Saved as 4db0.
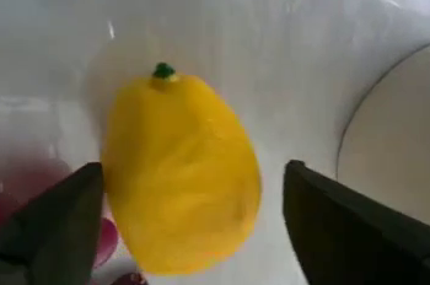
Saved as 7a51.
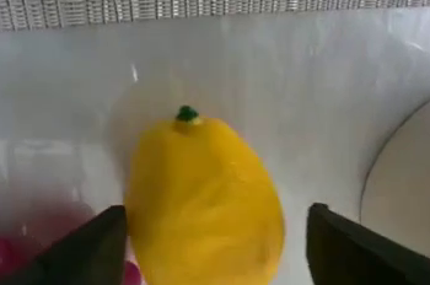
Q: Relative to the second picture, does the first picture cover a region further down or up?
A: down
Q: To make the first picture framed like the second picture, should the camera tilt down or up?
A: up
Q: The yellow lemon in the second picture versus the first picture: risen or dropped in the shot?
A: dropped
